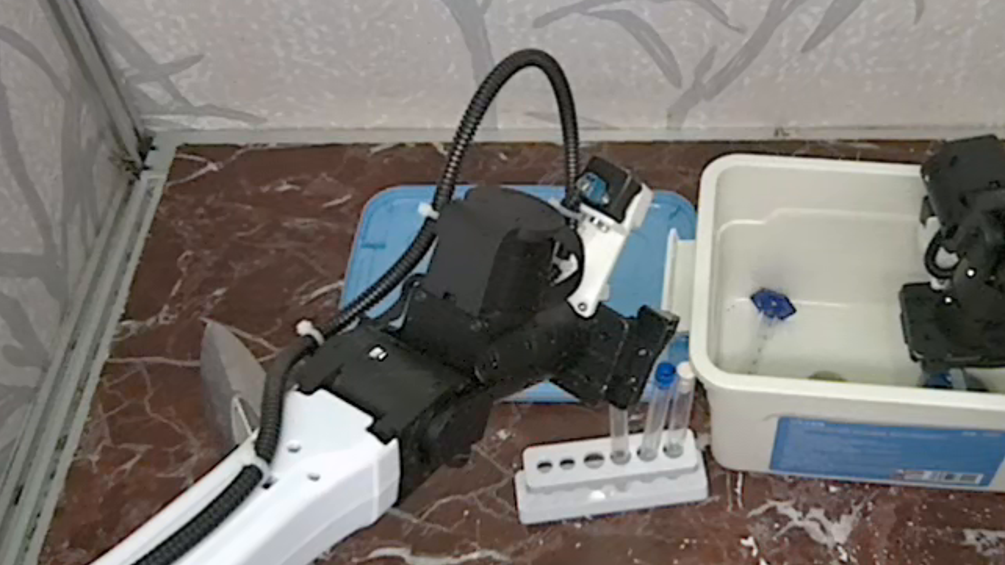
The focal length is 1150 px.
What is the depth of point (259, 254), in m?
1.16
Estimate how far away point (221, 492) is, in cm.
49.8
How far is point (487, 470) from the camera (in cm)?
99.6
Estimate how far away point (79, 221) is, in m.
1.21
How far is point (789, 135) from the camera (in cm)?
127.8
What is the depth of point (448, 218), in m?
0.61
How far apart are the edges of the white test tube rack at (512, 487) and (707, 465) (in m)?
0.16
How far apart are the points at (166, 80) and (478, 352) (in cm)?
77.7
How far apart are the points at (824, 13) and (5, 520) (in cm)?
90.7
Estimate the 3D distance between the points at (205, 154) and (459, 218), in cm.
73.9
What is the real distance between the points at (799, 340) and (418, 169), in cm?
44.6
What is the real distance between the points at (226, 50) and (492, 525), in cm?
58.4
